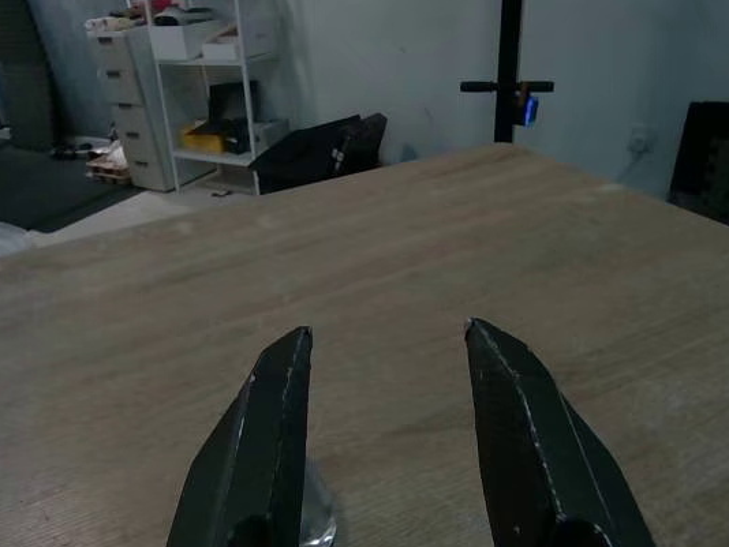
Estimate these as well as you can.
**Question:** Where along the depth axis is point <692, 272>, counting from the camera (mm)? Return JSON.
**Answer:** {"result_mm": 437}

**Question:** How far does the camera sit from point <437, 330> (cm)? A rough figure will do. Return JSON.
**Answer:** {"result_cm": 39}

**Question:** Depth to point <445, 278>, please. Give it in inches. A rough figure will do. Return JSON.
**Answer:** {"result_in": 18}

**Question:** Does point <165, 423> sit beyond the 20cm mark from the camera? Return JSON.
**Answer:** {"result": true}

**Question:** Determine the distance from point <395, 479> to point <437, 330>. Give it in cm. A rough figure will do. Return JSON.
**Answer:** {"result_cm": 13}

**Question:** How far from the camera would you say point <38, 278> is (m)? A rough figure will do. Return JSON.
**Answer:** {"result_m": 0.48}

